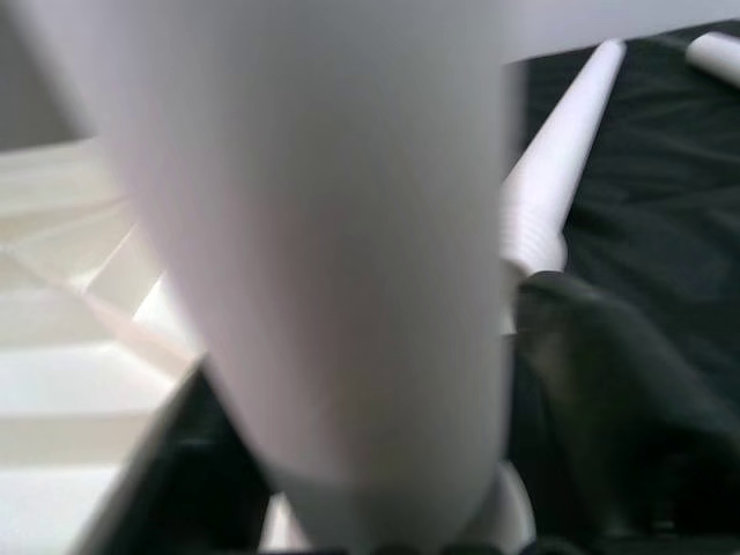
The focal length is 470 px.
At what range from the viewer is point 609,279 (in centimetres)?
17.4

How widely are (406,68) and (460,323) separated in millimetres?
34

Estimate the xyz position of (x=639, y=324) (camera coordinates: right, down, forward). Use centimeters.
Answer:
(3.9, 0.8, 6.7)

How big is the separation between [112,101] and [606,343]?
6.9 cm

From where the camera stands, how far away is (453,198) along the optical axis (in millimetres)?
57

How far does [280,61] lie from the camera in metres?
0.042

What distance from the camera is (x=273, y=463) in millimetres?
64

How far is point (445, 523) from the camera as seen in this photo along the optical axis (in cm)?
6.6

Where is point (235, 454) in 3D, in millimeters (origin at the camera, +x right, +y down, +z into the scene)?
(-18, 25, 63)

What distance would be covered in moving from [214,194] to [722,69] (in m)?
0.401

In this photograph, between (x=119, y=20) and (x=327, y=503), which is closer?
(x=119, y=20)

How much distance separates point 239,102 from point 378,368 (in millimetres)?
36

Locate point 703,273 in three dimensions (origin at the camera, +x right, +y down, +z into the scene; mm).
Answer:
(124, 1, 172)

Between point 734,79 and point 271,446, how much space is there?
39.2cm

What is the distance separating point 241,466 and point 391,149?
47mm

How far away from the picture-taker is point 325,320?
56 mm

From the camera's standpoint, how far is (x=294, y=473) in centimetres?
6.4

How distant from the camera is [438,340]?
2.50 inches

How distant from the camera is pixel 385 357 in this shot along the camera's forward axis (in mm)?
60

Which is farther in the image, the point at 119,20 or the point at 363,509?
the point at 363,509
